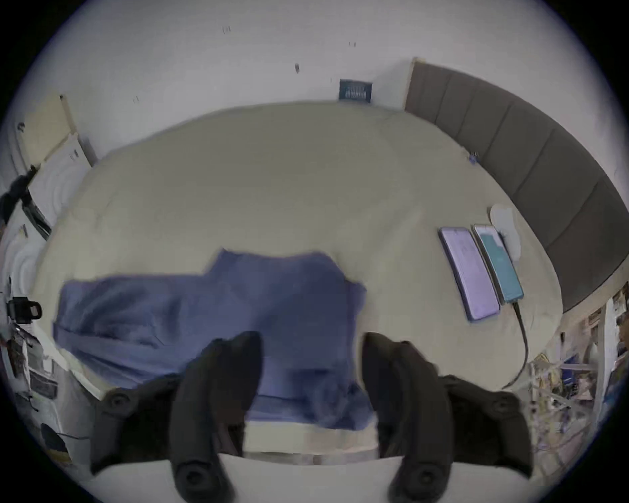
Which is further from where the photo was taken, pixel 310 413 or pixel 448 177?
pixel 448 177

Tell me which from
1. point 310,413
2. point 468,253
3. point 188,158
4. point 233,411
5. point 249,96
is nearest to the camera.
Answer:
point 233,411

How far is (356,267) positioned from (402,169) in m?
0.280

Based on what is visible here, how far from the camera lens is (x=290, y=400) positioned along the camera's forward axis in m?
0.137

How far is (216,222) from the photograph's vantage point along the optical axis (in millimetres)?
284

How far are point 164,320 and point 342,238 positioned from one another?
27.0 centimetres

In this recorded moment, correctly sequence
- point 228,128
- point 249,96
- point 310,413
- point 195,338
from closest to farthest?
point 310,413
point 195,338
point 228,128
point 249,96

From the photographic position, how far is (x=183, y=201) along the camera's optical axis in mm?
315

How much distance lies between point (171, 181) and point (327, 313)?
18.06 inches

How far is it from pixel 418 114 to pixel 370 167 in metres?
0.640

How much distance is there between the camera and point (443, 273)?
0.243 metres

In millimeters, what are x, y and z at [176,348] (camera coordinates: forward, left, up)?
(170, 167, -117)

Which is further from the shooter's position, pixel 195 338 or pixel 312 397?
pixel 195 338

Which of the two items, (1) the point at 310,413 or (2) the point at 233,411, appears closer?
(2) the point at 233,411

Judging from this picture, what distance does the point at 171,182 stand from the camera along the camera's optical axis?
35.5 cm

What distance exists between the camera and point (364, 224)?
0.939ft

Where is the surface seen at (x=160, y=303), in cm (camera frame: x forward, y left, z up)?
(19.6, 20.8, -7.1)

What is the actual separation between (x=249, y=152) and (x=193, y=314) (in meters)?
0.389

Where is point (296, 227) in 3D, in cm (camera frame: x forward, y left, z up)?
(28.0, 2.7, 3.6)

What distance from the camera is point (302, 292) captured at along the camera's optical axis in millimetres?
206

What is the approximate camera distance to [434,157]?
41.0cm

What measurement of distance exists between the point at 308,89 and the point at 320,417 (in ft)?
3.808

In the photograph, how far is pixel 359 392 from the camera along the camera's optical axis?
0.142 metres
